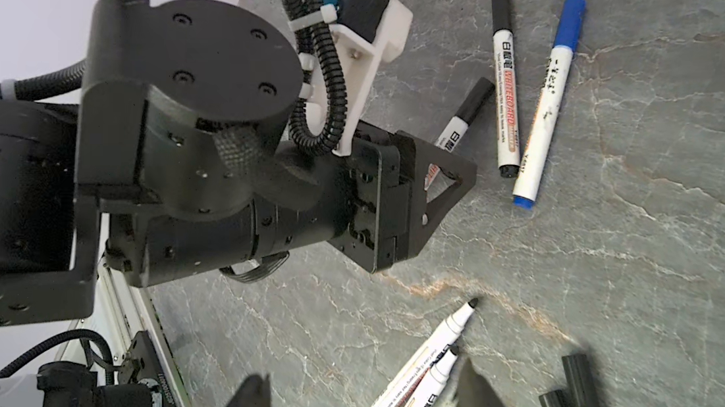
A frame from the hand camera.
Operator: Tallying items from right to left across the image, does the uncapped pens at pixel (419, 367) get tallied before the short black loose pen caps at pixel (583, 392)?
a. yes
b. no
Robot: b.
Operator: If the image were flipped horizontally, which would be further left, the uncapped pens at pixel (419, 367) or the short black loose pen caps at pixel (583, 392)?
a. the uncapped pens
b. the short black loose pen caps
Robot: b.
